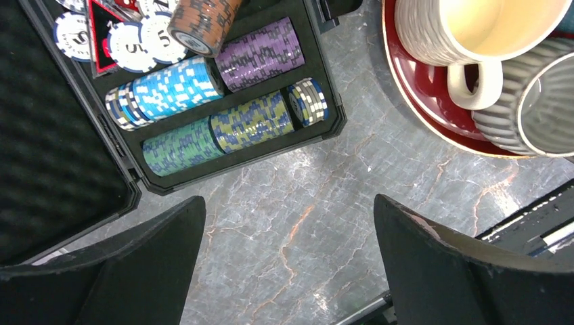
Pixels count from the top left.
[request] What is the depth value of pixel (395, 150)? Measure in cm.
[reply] approx. 32.7 centimetres
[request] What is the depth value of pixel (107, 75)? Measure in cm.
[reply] approx. 25.6 centimetres
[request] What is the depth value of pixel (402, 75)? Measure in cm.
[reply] approx. 28.0 centimetres
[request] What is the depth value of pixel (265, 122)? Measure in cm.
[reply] approx. 25.0 centimetres
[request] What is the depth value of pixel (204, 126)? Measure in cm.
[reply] approx. 25.8 centimetres
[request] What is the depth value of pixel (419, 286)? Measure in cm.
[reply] approx. 9.6 centimetres
